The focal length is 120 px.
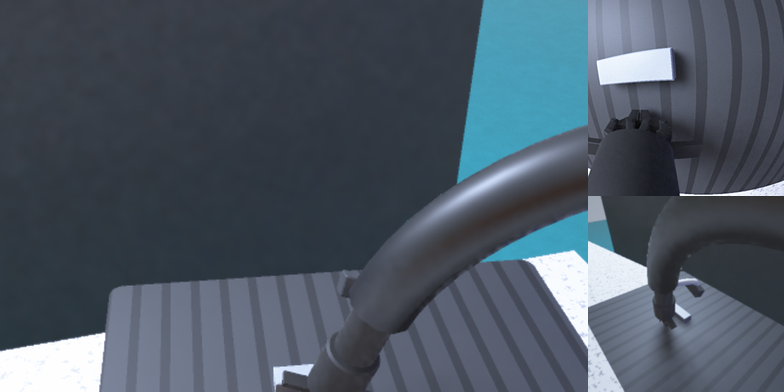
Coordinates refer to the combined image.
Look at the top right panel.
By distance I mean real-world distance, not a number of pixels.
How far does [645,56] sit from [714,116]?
3.60 inches

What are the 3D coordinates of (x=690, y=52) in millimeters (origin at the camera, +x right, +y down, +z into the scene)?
(6, -43, 107)

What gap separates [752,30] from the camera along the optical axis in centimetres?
9.8

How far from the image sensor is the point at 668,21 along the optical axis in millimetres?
98

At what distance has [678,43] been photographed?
0.105 m

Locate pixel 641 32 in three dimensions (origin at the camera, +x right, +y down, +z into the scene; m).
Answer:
(-0.040, -0.068, 0.101)

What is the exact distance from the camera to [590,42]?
0.330 ft

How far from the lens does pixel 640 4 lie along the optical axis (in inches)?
3.56

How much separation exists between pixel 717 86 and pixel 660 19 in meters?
0.087

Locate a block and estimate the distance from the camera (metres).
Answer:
(637,67), 0.092 metres

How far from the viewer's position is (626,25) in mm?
97

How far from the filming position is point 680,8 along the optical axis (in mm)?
93

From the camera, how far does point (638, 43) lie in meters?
0.104

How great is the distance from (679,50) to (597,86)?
4.37 inches
